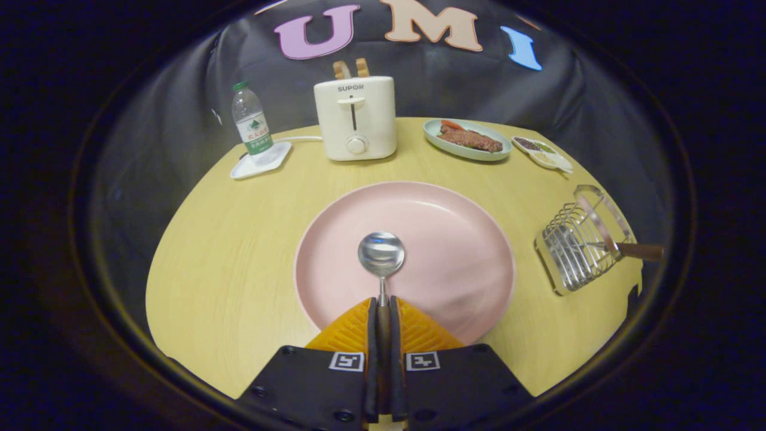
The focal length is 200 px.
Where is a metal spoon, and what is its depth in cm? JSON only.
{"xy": [381, 249], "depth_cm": 19.5}
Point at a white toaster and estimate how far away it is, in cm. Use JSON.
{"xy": [355, 99], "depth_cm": 22.2}
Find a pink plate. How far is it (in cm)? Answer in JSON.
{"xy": [453, 279], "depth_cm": 17.7}
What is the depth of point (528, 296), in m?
0.156
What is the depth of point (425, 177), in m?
0.302
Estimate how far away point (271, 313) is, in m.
0.153
